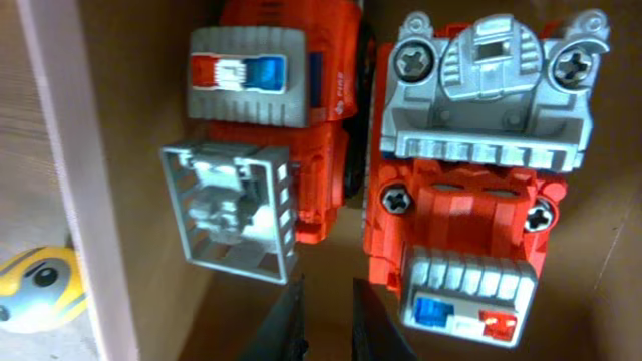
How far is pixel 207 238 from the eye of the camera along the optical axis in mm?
116

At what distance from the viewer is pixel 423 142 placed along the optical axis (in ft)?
0.30

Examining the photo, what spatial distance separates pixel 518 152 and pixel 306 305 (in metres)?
0.15

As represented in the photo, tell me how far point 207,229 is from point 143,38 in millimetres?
60

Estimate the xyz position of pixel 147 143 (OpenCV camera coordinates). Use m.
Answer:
(-0.054, -0.011, 0.103)

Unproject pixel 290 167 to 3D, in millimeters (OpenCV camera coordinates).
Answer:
(-9, -4, 104)

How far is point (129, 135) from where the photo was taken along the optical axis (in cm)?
9.7

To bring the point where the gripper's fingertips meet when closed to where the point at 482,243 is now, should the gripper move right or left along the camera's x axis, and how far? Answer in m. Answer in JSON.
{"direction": "right", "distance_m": 0.046}

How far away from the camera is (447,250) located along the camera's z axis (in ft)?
0.29

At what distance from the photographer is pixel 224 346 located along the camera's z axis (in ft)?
0.55

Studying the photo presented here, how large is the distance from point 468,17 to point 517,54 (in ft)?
0.21

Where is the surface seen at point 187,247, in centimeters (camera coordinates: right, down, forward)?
(-4.5, 2.3, 11.1)

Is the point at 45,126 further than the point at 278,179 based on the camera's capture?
Yes

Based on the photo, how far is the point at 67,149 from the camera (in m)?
0.08

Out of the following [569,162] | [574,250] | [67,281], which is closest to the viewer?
[569,162]

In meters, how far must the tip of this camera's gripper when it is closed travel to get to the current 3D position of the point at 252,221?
0.03

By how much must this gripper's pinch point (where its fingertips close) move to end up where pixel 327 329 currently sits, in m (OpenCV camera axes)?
(0.006, 0.057, 0.103)

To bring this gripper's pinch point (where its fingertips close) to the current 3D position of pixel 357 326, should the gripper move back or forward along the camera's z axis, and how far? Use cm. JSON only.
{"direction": "back", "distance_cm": 2.2}

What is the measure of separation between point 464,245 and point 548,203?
0.098 ft

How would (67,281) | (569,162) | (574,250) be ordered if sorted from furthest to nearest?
(67,281), (574,250), (569,162)

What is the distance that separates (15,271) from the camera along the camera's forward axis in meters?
0.21

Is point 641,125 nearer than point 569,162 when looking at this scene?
No

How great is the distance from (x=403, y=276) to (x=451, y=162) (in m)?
0.04

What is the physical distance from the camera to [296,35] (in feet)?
0.31

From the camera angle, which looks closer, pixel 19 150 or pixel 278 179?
pixel 278 179

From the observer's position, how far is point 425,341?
0.617 feet

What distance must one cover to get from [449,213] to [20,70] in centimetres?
27.6
